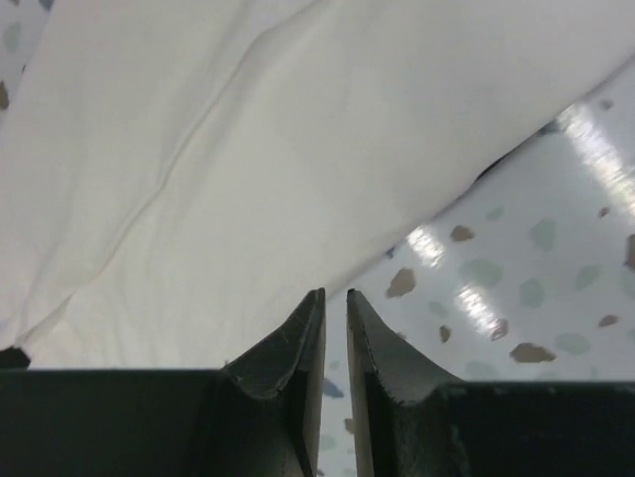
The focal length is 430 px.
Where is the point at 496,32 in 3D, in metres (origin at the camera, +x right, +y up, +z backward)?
(0.075, 0.086, -0.177)

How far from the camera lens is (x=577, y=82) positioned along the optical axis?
0.171 metres

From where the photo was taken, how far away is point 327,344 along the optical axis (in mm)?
260

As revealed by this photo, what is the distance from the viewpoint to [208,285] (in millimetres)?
280

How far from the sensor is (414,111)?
0.652 feet

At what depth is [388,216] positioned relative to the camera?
219 mm

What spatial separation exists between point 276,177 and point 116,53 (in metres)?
0.119

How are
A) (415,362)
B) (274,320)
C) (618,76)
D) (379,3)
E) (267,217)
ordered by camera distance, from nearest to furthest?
(415,362)
(618,76)
(379,3)
(267,217)
(274,320)

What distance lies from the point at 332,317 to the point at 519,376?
10.6 centimetres

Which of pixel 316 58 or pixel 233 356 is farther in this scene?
pixel 233 356

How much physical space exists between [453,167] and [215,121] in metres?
0.131

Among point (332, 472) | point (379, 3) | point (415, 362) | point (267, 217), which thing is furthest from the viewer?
point (332, 472)

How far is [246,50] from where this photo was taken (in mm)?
221

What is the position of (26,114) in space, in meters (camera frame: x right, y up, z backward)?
(-0.193, 0.082, -0.295)

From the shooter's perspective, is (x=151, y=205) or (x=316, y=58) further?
(x=151, y=205)

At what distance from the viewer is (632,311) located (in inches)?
7.38

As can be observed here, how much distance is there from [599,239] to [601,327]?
0.143ft

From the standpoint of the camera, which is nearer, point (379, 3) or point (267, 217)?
point (379, 3)

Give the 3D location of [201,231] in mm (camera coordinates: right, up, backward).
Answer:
(-71, 4, -268)

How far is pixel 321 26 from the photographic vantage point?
0.203 m

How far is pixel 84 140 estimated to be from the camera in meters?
0.282

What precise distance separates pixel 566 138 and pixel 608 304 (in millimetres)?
79

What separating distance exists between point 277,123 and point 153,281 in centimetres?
14.5
